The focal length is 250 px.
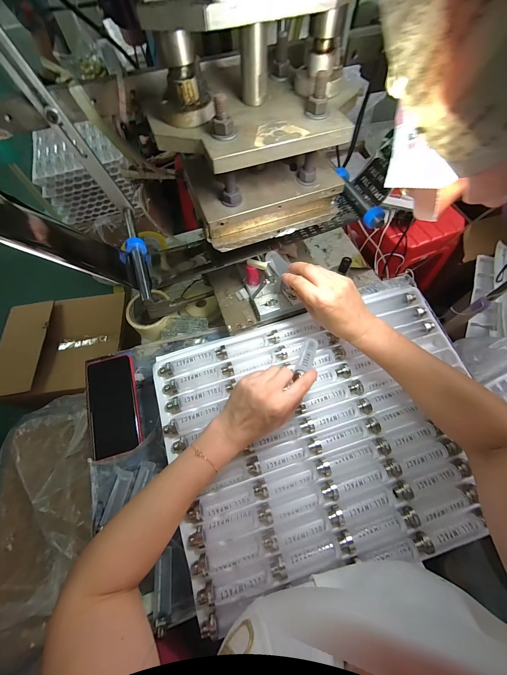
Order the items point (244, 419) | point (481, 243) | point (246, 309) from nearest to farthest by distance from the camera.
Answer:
point (244, 419)
point (246, 309)
point (481, 243)

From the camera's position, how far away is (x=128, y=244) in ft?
1.136

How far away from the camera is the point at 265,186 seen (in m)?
0.303

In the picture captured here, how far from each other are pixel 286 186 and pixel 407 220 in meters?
0.725

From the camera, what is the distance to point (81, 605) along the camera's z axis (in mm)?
217

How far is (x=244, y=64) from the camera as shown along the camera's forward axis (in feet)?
0.765

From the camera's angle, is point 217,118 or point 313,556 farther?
point 313,556

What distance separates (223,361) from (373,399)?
0.220 m

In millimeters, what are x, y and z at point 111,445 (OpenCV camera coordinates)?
(-404, 309, 723)

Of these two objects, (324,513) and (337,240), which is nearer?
(324,513)

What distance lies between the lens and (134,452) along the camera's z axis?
1.301ft

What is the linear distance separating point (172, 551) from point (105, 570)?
0.463 ft

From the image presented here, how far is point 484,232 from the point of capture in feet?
3.055

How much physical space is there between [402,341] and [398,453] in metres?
0.148

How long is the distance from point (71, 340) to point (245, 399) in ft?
2.970

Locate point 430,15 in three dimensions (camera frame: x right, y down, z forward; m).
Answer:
(0.053, -0.096, 0.076)

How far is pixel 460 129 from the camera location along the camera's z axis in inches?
3.80

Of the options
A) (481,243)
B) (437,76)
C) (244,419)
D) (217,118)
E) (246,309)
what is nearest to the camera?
(437,76)

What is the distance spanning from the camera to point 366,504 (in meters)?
0.308

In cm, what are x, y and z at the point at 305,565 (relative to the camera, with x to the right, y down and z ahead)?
(5.9, 26.2, 29.2)

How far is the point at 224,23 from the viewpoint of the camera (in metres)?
0.180

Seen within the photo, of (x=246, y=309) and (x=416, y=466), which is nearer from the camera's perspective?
(x=416, y=466)

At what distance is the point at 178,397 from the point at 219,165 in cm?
28.2
